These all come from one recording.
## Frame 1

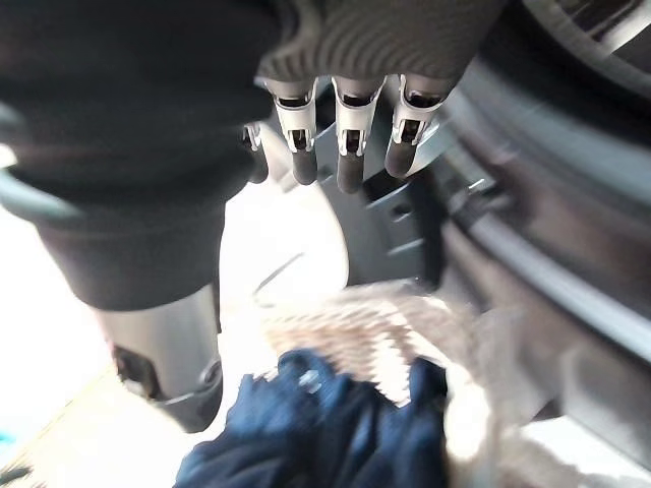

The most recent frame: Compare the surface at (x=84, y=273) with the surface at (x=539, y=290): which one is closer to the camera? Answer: The surface at (x=84, y=273).
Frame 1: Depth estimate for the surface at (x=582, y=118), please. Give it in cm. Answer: 18.7 cm.
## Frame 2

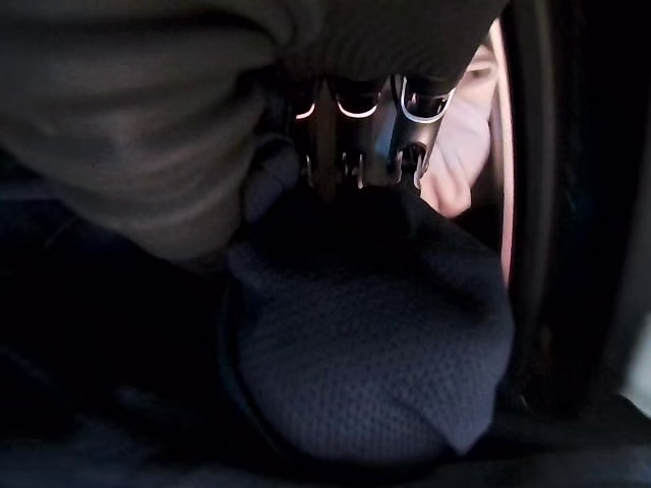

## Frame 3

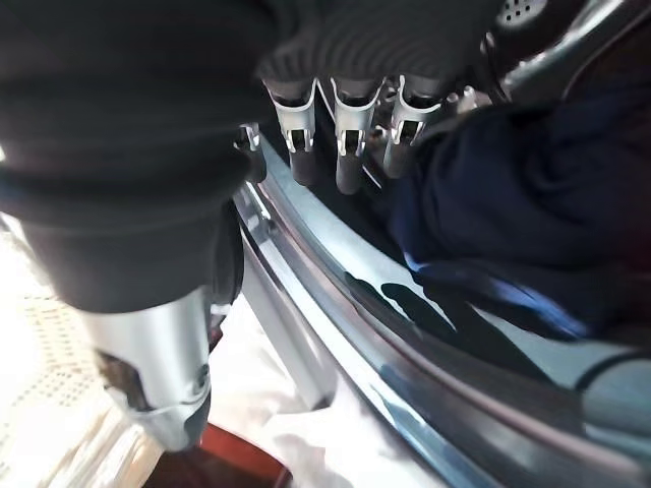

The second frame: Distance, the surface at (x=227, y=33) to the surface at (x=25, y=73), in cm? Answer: 2.7 cm.
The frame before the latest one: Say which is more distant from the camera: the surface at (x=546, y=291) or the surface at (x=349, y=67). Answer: The surface at (x=546, y=291).
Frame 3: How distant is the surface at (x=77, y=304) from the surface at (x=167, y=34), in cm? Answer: 5.5 cm.
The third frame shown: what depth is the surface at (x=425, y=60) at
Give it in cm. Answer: 6.7 cm.
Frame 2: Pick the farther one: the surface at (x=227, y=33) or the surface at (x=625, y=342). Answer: The surface at (x=625, y=342).
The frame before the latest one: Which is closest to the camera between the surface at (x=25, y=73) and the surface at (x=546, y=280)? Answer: The surface at (x=25, y=73).
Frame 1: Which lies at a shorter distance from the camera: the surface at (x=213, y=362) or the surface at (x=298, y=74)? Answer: The surface at (x=298, y=74).
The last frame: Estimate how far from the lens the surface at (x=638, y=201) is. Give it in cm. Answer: 14.1 cm.
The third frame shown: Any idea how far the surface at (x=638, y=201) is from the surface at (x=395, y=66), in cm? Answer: 14.7 cm.
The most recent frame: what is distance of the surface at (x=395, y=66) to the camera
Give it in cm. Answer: 6.9 cm.
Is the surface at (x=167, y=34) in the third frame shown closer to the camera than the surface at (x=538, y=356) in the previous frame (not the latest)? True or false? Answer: True.
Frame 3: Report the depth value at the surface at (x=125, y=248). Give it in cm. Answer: 6.0 cm.
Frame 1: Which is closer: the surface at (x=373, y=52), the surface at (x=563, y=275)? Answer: The surface at (x=373, y=52).
